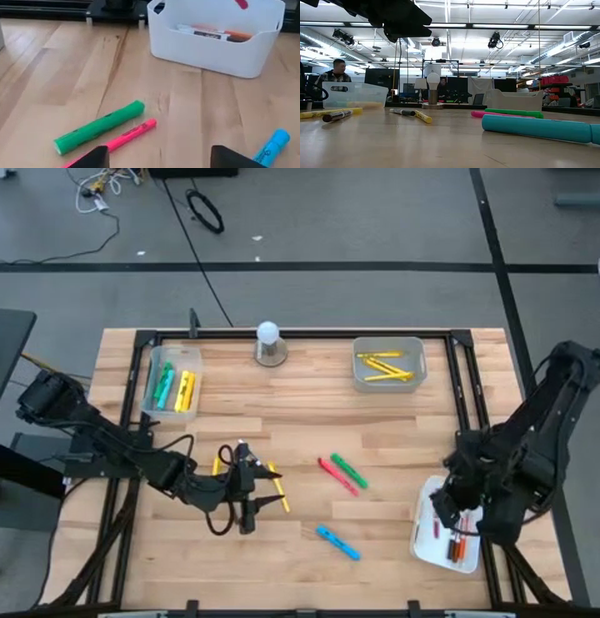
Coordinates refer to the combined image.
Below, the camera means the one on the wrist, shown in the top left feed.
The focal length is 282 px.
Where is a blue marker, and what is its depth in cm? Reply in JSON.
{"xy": [273, 147], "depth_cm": 29.9}
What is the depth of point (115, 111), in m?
0.35
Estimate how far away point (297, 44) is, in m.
0.51
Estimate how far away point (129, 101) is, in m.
0.38
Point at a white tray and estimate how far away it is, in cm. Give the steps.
Position in the image: (217, 48)
Endpoints: (148, 15), (274, 40)
Apparent size = √((274 − 148)² + (40 − 15)²) = 128 px
Physical size ≈ 18.4 cm
Distance = focal length × physical size ÷ apparent size = 282 × 18.4 ÷ 128 = 40.5 cm
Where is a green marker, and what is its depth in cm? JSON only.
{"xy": [98, 127], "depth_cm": 32.8}
